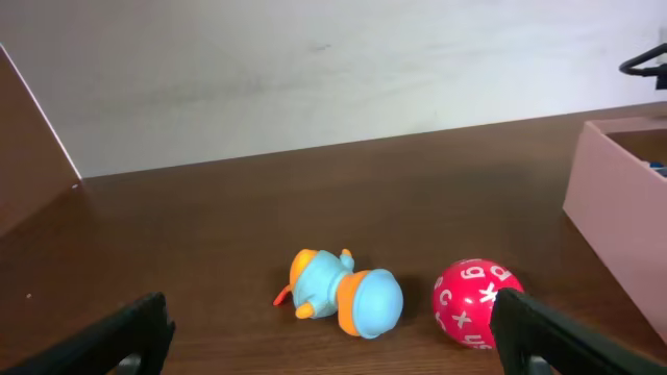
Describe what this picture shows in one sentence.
A blue and orange toy and a red ball with white letters sit on a dark brown surface, with part of a pinkish box at the right and dark gripper fingers at the bottom edge.
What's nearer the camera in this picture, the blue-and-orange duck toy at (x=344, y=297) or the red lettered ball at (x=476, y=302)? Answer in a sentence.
That's the red lettered ball.
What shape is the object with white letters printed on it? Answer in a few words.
Round, like a ball
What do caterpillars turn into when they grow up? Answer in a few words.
Butterflies or moths
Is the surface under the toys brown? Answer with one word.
Yes
